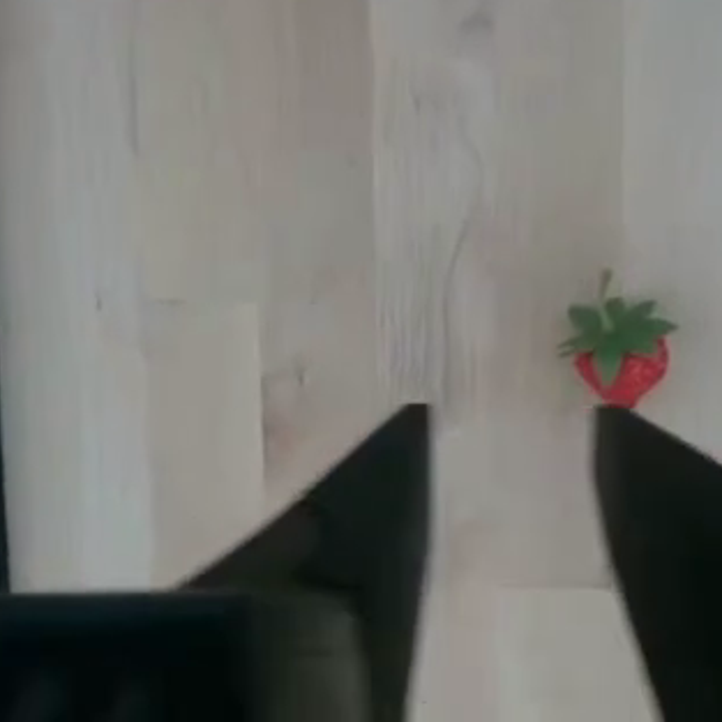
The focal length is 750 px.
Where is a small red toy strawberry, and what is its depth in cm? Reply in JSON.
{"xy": [617, 349], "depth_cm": 25.6}
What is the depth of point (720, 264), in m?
0.28
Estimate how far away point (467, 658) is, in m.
0.30
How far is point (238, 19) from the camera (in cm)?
29.1
